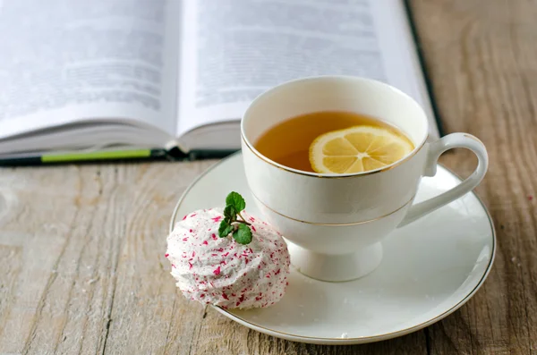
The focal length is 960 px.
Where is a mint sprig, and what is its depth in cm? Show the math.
Pixel: (234, 220)
Endpoints: (231, 192), (238, 242)
Apparent span = √((238 − 231)² + (242 − 192)²) = 50 px
True span ≈ 2.3 cm
Depth = focal length × true span / apparent span = 960 × 2.3 / 50 = 44.2 cm
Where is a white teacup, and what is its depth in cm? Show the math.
Pixel: (352, 199)
Endpoints: (251, 192), (486, 155)
Apparent span = √((486 − 251)² + (192 − 155)²) = 238 px
True span ≈ 10.8 cm
Depth = focal length × true span / apparent span = 960 × 10.8 / 238 = 43.6 cm
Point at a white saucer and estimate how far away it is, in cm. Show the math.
Pixel: (385, 293)
Endpoints: (170, 226), (487, 272)
Apparent span = √((487 − 170)² + (272 − 226)²) = 320 px
True span ≈ 15.0 cm
Depth = focal length × true span / apparent span = 960 × 15.0 / 320 = 45.0 cm
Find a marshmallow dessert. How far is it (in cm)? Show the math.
Pixel: (228, 257)
Endpoints: (168, 235), (286, 280)
Apparent span = √((286 − 168)² + (280 − 235)²) = 126 px
True span ≈ 5.6 cm
Depth = focal length × true span / apparent span = 960 × 5.6 / 126 = 42.7 cm
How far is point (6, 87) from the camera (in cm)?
59.9
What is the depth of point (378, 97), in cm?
46.8
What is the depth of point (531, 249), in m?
0.49
